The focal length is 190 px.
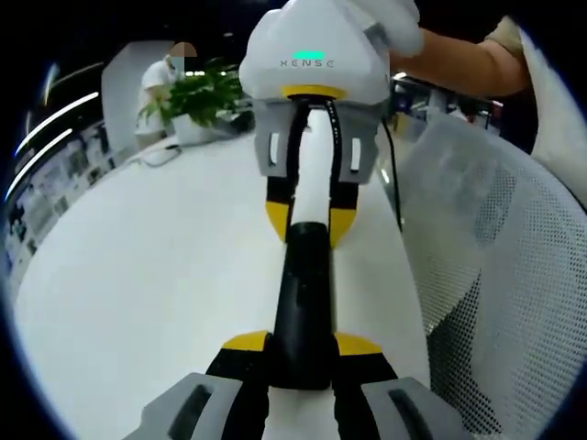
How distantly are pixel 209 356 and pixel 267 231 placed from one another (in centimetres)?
14.3

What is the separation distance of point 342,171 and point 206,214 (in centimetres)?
19.3

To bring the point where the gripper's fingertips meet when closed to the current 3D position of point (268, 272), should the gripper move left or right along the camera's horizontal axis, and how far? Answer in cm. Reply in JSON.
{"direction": "left", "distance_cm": 2.9}

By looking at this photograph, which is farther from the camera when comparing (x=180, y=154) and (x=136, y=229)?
(x=180, y=154)

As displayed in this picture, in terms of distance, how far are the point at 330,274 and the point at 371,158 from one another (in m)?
0.104

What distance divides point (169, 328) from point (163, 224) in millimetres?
169

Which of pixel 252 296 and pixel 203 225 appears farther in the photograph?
pixel 203 225

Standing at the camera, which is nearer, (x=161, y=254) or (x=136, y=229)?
(x=161, y=254)

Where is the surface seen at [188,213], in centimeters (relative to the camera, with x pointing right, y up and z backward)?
(-16.8, 3.3, -24.8)

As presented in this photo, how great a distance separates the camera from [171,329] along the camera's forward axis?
0.405 ft

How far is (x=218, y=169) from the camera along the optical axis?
0.366 m

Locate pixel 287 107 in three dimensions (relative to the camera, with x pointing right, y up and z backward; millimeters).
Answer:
(-11, 89, -114)

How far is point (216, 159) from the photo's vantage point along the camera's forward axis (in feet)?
1.357

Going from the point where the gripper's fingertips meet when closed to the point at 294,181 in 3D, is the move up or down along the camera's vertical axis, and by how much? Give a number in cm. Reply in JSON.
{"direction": "up", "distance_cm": 9.5}

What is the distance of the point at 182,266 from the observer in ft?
0.575

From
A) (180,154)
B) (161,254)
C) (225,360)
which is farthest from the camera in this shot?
(180,154)

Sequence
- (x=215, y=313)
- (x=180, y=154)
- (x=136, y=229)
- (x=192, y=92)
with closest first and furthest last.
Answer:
(x=215, y=313)
(x=136, y=229)
(x=192, y=92)
(x=180, y=154)

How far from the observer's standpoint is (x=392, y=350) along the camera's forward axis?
11.4cm

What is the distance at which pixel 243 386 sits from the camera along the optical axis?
0.173 ft

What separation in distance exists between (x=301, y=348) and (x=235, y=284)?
88 millimetres

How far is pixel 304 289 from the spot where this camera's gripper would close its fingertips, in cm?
1.7

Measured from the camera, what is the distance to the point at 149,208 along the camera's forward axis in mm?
266

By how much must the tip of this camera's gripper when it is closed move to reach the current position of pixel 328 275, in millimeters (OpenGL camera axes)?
(23, 18, -32)

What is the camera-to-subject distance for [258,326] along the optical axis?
134 millimetres

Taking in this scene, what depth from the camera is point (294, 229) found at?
19.8 cm

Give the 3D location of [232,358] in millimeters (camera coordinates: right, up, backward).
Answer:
(-31, -55, -70)

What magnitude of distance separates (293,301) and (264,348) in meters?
0.049
